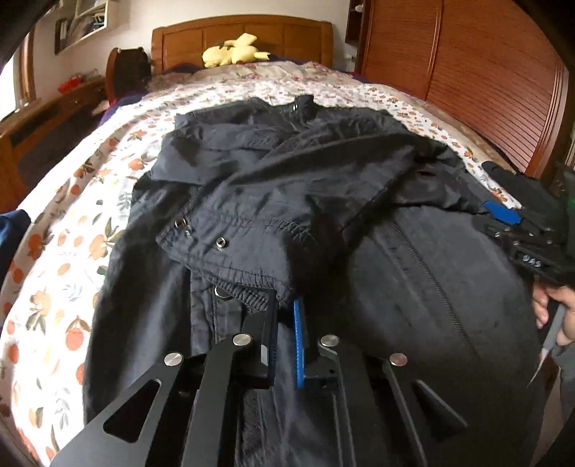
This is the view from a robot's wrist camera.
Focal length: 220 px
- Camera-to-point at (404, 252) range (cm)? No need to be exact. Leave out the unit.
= 16
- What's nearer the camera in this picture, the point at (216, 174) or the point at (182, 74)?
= point at (216, 174)
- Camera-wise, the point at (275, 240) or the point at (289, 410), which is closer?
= point at (289, 410)
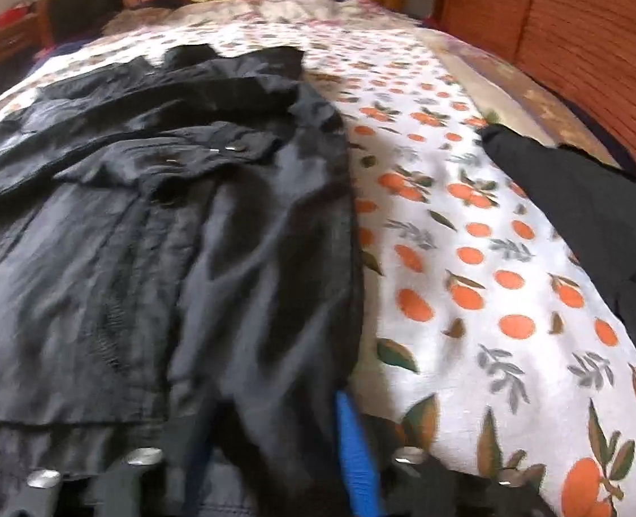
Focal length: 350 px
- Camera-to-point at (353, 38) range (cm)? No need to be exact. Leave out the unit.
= 78
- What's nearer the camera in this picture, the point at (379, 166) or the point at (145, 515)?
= point at (145, 515)
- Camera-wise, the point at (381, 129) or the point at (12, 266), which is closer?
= point at (12, 266)
